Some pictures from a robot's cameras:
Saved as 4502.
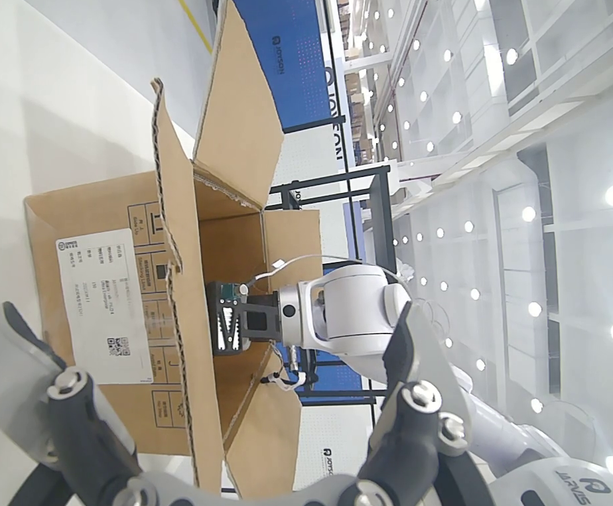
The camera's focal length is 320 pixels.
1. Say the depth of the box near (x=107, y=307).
0.22 meters
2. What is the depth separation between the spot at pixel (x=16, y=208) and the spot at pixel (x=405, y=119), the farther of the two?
5.48 meters
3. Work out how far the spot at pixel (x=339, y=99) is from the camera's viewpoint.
3.41 meters
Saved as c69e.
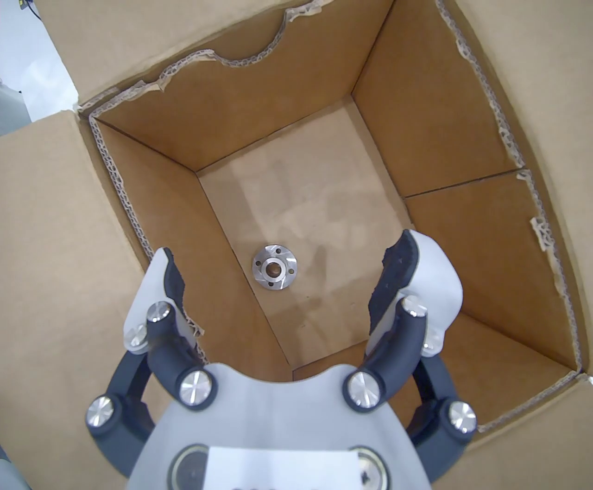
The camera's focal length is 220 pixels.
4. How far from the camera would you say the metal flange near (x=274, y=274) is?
0.28 meters
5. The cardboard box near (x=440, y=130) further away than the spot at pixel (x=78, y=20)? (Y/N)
Y
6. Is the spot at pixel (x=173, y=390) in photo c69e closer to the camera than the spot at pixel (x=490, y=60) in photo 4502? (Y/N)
Y
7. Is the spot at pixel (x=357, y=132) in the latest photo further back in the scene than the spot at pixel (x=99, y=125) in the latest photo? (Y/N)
Y
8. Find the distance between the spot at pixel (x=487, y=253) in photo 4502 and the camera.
5.40 meters
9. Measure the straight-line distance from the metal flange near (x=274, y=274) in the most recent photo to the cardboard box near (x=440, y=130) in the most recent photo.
0.22 meters
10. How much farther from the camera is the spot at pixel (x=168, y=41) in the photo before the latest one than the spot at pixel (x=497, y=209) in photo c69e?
1.97 meters
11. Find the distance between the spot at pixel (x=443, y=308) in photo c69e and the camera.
0.07 meters
